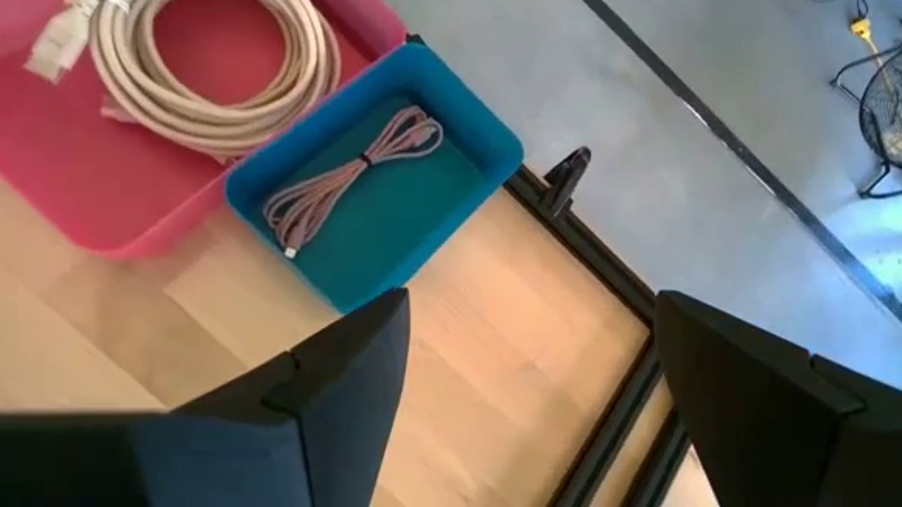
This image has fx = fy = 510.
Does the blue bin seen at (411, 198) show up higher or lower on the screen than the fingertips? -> higher
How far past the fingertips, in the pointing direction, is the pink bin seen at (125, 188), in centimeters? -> 23.4 centimeters
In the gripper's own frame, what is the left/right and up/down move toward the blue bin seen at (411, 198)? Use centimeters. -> 7.7 centimeters left; 6.9 centimeters down
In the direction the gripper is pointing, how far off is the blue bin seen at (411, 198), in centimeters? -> 30.2 centimeters
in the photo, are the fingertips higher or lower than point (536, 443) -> higher
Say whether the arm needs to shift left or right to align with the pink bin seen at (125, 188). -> left
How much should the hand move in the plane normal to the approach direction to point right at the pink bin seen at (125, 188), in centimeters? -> 26.2 centimeters left; 4.1 centimeters down
